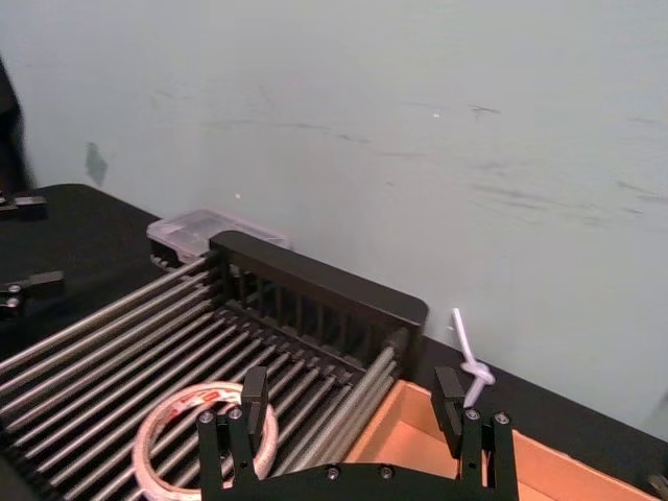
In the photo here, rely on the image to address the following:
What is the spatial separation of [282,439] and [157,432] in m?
0.086

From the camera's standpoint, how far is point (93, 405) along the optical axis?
1.003 ft

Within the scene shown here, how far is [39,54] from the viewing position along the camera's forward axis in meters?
0.670

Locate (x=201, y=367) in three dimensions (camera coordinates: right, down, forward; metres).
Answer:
(-0.112, 0.093, 0.343)

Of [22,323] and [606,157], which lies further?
[22,323]

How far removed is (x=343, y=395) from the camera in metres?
0.328

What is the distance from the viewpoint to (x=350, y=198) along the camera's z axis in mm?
412

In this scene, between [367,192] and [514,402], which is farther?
[367,192]

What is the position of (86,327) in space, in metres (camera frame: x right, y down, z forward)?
(-0.182, 0.052, 0.296)

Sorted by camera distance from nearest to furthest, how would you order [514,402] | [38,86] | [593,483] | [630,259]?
[593,483], [630,259], [514,402], [38,86]

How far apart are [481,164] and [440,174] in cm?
3.5

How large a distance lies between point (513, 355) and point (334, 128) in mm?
269

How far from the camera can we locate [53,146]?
0.763 meters

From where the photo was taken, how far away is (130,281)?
1.565 feet

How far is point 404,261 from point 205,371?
0.208 m

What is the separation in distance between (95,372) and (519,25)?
39.6cm

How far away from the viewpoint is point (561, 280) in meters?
0.325

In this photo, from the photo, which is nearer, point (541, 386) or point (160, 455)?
point (160, 455)

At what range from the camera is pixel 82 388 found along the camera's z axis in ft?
1.029

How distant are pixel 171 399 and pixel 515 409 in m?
0.273

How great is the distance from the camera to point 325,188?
426 millimetres

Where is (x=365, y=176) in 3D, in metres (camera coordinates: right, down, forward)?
(0.028, -0.076, 0.391)

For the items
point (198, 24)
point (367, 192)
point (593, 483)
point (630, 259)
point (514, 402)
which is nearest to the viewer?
point (593, 483)
